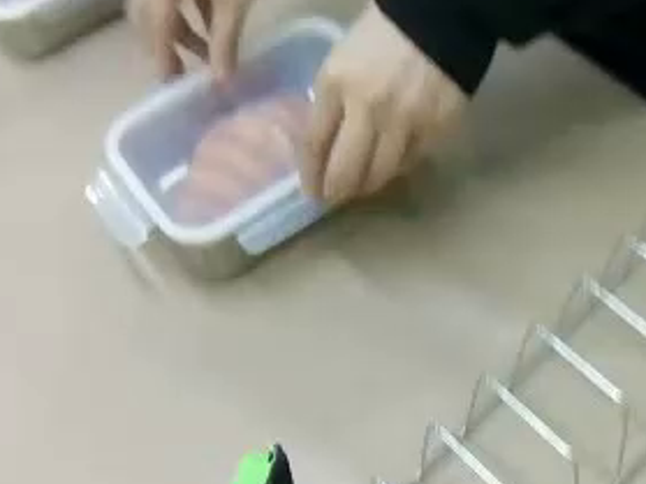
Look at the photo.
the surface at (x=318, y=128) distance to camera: 0.50 meters
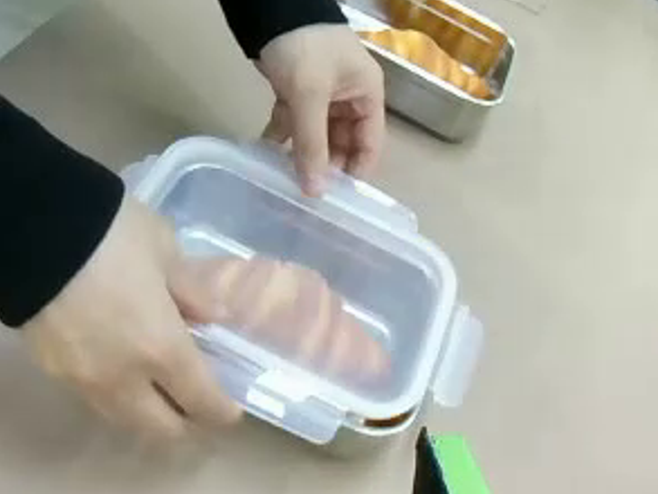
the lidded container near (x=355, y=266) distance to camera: 0.50 meters
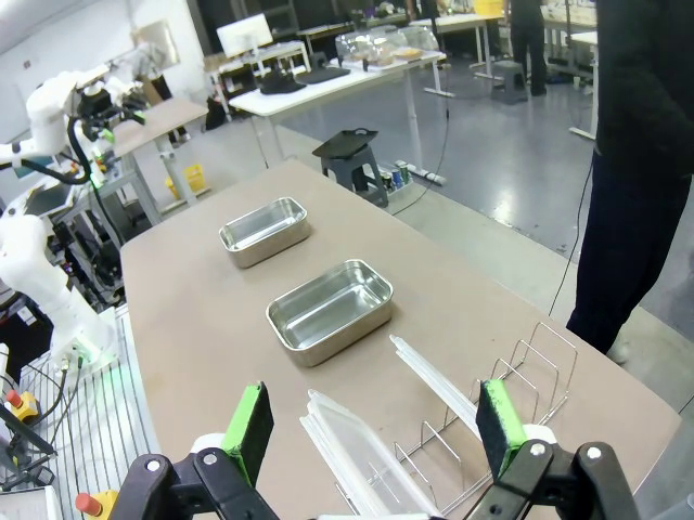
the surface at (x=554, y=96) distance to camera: 3.64 meters
